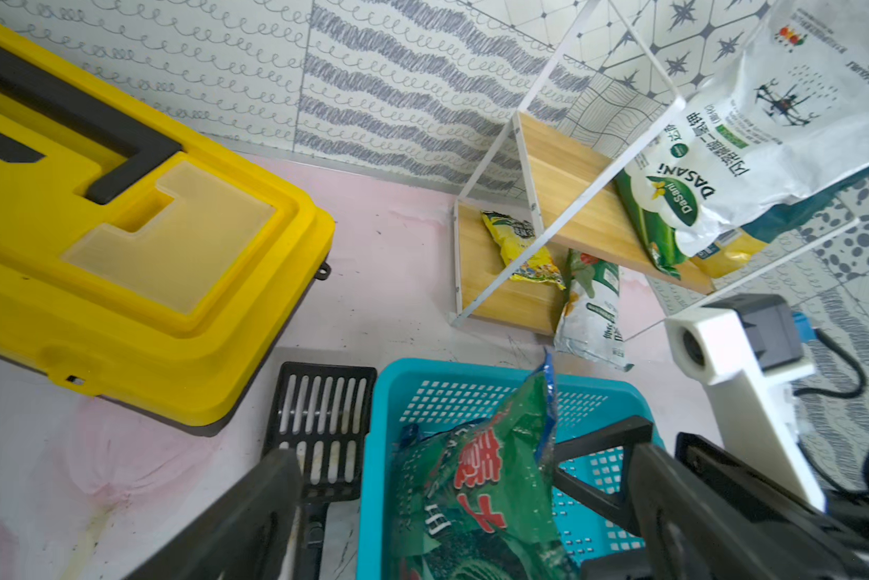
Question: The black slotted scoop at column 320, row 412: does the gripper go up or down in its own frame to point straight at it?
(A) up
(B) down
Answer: (B) down

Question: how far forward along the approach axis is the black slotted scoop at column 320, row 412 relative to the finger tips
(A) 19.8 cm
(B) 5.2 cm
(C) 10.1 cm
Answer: (A) 19.8 cm

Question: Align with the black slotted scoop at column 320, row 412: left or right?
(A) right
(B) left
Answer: (B) left

